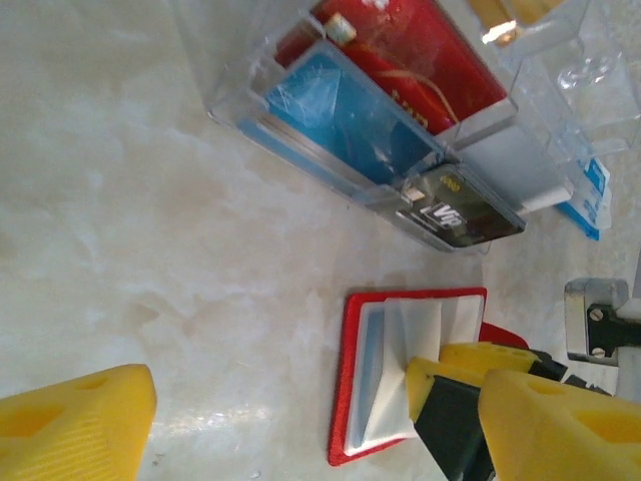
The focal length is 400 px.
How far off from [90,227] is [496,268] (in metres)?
0.309

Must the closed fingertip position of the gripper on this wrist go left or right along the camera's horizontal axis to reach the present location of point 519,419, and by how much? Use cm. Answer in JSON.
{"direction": "right", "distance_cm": 4.0}

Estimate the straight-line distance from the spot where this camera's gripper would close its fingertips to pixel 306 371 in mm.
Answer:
131

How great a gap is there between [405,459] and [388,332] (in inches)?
4.36

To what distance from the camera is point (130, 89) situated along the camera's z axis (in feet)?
0.490

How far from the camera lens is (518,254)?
36.1 centimetres

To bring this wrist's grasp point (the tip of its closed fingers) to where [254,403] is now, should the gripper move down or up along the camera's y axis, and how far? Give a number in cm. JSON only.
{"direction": "down", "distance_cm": 4.7}

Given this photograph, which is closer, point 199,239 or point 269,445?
point 199,239

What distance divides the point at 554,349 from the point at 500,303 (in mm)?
155

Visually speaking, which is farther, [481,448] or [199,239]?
[481,448]

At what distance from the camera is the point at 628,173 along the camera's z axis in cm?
53.6

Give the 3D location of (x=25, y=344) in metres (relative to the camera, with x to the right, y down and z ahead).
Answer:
(-0.102, 0.035, 0.137)

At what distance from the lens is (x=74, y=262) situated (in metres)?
0.144

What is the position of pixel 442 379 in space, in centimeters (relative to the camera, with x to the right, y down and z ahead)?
(7.2, 7.6, 21.9)

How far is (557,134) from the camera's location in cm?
22.1

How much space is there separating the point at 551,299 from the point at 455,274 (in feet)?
0.641

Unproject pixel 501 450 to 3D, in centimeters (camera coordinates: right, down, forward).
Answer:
(4.0, 4.5, 8.4)

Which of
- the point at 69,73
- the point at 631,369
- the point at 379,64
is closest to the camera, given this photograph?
the point at 69,73

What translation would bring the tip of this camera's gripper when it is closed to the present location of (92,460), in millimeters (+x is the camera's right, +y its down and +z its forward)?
(-40, 4, -25)

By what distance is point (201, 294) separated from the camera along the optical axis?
17.6cm

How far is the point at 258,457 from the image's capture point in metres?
0.205

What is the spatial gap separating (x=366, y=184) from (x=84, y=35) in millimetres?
137

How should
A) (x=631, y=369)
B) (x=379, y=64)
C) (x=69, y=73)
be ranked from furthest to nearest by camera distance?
(x=631, y=369)
(x=379, y=64)
(x=69, y=73)

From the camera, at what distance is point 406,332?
258 mm

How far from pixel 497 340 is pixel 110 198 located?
1.004 feet

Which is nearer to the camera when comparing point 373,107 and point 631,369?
point 373,107

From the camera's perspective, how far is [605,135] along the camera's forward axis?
0.229 meters
